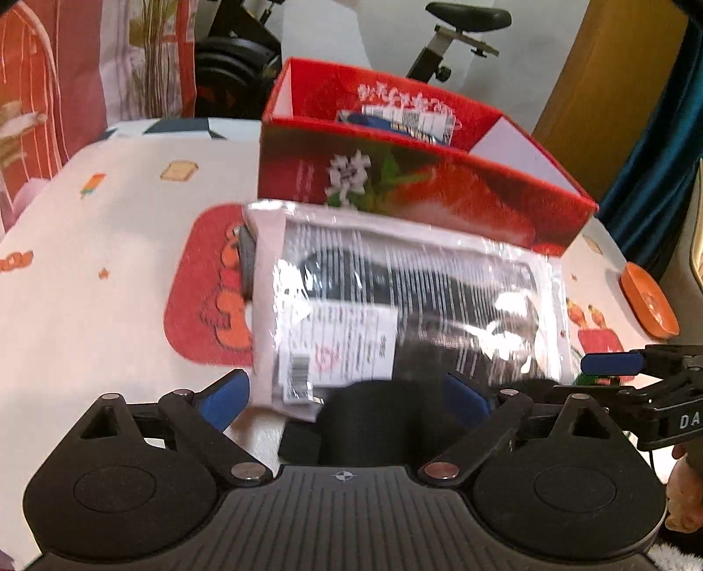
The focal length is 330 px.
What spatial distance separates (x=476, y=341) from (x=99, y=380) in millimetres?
269

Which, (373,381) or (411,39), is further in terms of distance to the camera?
(411,39)

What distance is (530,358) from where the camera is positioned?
23.4cm

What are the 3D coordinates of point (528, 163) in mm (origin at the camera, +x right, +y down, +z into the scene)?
(220, -160, 329)

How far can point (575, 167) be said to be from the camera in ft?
2.204

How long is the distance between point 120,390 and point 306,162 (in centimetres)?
19.9

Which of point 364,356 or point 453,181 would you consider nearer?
point 364,356

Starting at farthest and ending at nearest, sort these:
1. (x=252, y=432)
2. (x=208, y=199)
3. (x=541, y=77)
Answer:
(x=541, y=77)
(x=208, y=199)
(x=252, y=432)

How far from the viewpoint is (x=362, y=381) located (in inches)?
7.56

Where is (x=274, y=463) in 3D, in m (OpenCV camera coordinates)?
(-0.043, 0.101, 0.177)

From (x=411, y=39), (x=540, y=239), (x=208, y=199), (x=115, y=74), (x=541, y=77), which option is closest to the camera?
(x=540, y=239)

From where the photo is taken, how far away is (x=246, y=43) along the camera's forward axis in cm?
67.3

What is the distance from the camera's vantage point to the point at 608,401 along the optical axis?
127mm

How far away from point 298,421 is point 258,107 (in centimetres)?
91.7

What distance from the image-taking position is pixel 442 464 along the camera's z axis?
0.060 meters

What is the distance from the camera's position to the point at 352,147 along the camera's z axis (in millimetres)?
197

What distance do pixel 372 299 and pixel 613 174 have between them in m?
0.972

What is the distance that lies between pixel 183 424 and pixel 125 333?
17.7 cm

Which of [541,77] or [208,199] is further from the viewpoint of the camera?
[541,77]

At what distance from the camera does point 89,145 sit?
34.6 centimetres

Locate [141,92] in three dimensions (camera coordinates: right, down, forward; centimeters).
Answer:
(-39.6, -39.3, 45.0)

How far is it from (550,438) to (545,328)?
228 millimetres

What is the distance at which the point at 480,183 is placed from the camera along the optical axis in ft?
0.726
